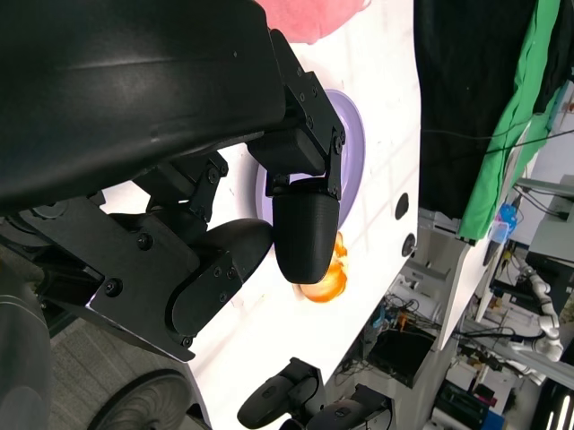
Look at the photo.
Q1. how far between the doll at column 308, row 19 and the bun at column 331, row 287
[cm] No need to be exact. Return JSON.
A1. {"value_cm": 32}

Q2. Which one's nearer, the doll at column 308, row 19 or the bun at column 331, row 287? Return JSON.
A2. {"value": "doll"}

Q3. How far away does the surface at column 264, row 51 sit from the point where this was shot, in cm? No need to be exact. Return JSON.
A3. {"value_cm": 8}

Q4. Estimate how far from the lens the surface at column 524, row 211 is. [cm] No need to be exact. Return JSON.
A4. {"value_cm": 174}

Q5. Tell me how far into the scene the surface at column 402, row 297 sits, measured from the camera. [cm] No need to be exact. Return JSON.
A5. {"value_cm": 260}

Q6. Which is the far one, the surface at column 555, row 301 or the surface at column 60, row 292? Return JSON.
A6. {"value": "surface at column 555, row 301"}

